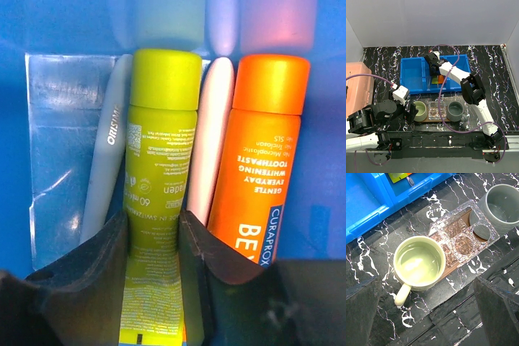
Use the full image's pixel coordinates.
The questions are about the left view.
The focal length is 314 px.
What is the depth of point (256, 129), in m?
0.127
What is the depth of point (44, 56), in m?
0.144
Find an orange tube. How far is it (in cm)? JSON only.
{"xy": [255, 159], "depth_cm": 12.9}
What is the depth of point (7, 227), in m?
0.142
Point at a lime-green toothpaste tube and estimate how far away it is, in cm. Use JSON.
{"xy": [158, 145], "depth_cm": 12.3}
